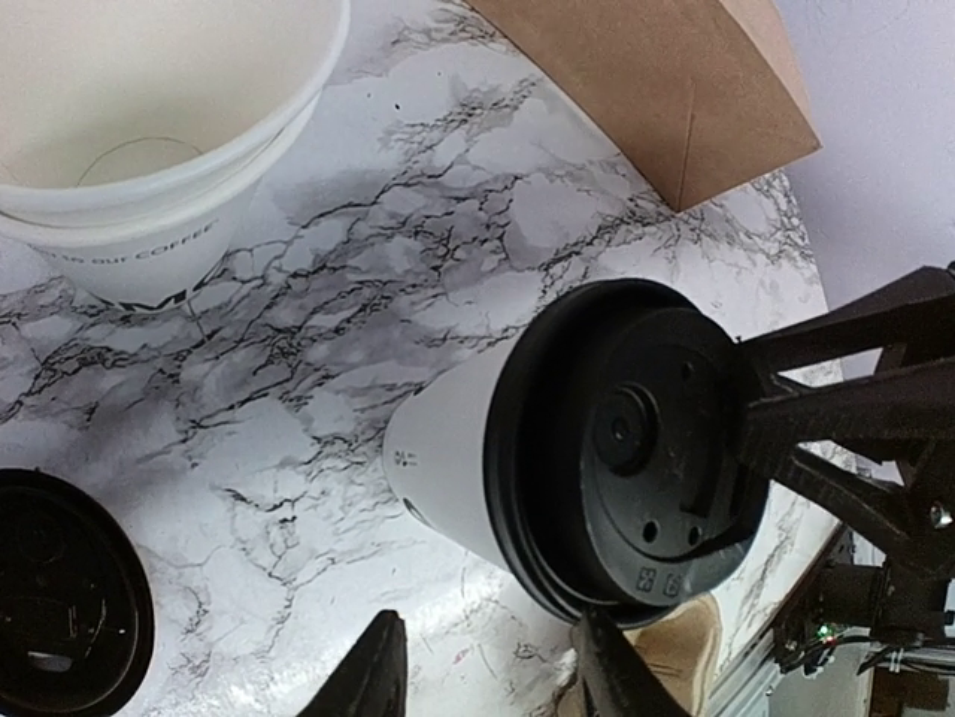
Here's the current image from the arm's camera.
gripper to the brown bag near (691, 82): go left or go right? Right
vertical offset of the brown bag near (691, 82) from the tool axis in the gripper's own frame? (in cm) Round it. Up 14 cm
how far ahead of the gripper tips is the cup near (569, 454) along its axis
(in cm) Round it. Around 2 cm
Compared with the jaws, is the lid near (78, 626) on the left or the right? Left
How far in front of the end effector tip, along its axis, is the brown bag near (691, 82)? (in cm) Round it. Around 23 cm
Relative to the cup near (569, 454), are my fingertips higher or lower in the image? Lower
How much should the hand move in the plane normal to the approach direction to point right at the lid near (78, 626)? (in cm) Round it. Left 15 cm, down 5 cm
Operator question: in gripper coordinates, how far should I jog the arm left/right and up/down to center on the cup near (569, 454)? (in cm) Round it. Right 2 cm, up 3 cm
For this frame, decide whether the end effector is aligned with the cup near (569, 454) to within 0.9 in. No
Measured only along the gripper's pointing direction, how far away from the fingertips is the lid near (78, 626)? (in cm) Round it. Around 1 cm
